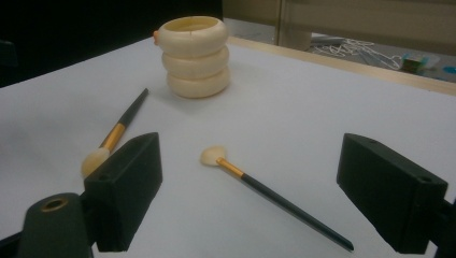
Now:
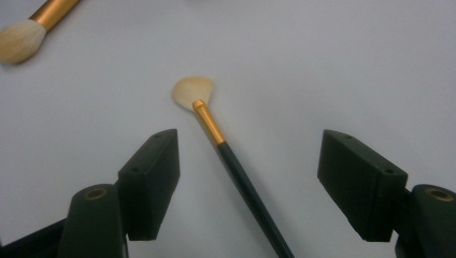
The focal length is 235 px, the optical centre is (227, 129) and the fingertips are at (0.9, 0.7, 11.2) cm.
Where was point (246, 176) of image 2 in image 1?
[270, 189]
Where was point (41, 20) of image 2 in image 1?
[106, 146]
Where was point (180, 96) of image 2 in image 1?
[206, 159]
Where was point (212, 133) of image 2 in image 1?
[234, 172]
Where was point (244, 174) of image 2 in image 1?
[267, 188]
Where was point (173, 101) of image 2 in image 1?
[202, 164]
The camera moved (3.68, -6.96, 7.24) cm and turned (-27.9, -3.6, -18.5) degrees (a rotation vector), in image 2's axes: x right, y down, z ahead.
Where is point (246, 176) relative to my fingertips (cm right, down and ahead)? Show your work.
Same point in image 1: (270, 189)
Lens distortion: small
Without the rotation = (270, 189) rotated by (27.9, 3.6, 18.5) degrees = (282, 87)
Disparity in y = 87 - 176 = -89 px
Pixels from centre = 87 - 129 = -42 px
Depth = (focal length * move down - pixels from centre * move ahead) / disparity = (235 * (-6.96) - (-42) * 7.24) / (-89) = (-1635.6 - (-304.08)) / (-89) = -1331.52 / (-89) = 15.0 cm
Right of the camera = (x - centre x) * depth / focal length = (246 - 227) * 15.0 / 235 = 1.2 cm
Down from the camera = (y - centre y) * depth / focal length = (176 - 129) * 15.0 / 235 = 3.0 cm
From the fingertips = (right, down, depth) - fingertips = (1.2, 3.0, 15.0) - (0.9, 0.7, 11.2) = (0.3, 2.3, 3.8) cm
Between the fingers? no
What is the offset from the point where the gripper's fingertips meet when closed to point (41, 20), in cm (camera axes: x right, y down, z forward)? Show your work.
Same point in image 1: (106, 146)
Lens distortion: small
Without the rotation = (106, 146) rotated by (27.9, 3.6, 18.5) degrees = (130, -14)
Disparity in x = 130 - 41 = 89 px
Pixels from centre = 130 - 227 = -97 px
Depth = (focal length * move right - pixels from centre * move ahead) / disparity = (235 * 3.68 - (-97) * 7.24) / 89 = (864.8 - (-702.28)) / 89 = 1567.08 / 89 = 17.6 cm
Right of the camera ~ -14.1 cm
Down from the camera ~ -8.2 cm
From the fingertips = (right, down, depth) - fingertips = (-14.1, -8.2, 17.6) - (0.9, 0.7, 11.2) = (-15.0, -8.9, 6.4) cm
Between the fingers? no
